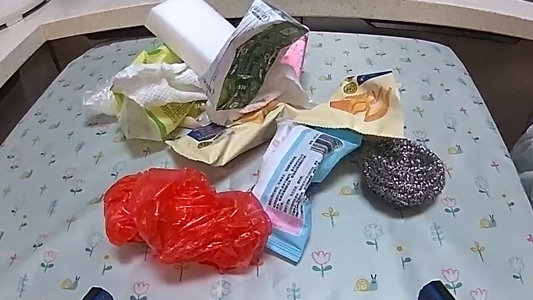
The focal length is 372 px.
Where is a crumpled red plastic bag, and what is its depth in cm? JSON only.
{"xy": [188, 222], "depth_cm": 25.7}
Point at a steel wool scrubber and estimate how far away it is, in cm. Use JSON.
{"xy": [404, 171], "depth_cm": 30.7}
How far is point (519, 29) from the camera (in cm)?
50.1
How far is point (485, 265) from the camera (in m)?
0.269
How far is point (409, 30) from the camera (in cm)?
55.1
